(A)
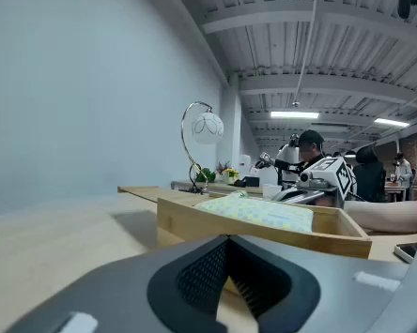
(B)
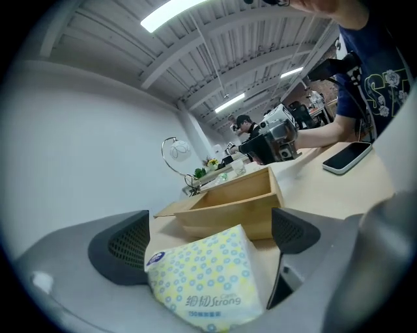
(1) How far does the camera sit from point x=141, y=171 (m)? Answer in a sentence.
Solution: From where the picture was taken, point x=141, y=171 is about 1.01m away.
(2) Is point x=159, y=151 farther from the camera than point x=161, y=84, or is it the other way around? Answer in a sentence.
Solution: Checking point x=159, y=151 against point x=161, y=84, the farther from the camera turns out to be point x=161, y=84.
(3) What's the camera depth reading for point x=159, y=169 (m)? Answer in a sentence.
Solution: Seen from the camera, point x=159, y=169 lies at a depth of 1.26m.
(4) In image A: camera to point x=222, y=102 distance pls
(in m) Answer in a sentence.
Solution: Point x=222, y=102 is at a depth of 2.53m.
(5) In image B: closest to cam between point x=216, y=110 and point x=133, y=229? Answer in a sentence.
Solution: Looking at point x=216, y=110 and point x=133, y=229, what sits nearer the lens is point x=133, y=229.
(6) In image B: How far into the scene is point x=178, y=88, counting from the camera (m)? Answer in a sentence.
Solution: Point x=178, y=88 appears at a camera distance of 2.12m.
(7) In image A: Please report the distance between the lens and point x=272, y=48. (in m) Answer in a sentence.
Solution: The distance from the camera to point x=272, y=48 comes out to 1.81m.
